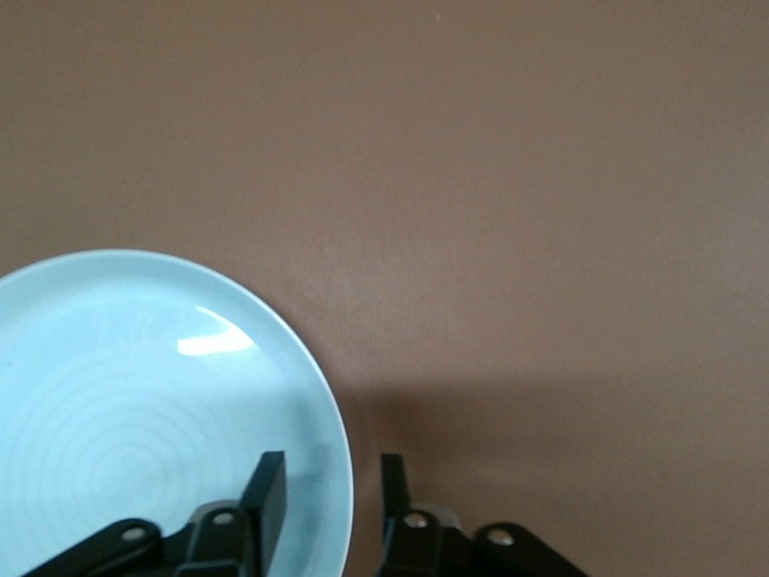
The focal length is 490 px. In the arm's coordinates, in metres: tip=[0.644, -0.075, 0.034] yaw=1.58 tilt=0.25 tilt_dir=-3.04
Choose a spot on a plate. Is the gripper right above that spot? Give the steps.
Plate: at (131, 381)
Spot straight below the gripper: (339, 470)
Gap right in the picture ≈ -0.087 m
Gap up in the picture ≈ 0.035 m
Picture right, in the arm's axes = (cos(yaw), sin(yaw)) = (cos(1.58), sin(1.58)) = (-0.009, 1.000)
Picture up, in the arm's axes = (-sin(yaw), cos(yaw)) = (-1.000, -0.009)
Move = gap right × picture right + gap up × picture up = -0.087 × (-0.009, 1.000) + 0.035 × (-1.000, -0.009) = (-0.034, -0.087) m
New position = tip + move = (0.644, -0.075) + (-0.034, -0.087) = (0.610, -0.162) m
Distance to move = √((-0.034)² + (-0.087)²) = 0.093 m
Lined up (within 0.02 m)? 0.093 ≥ 0.02, so no
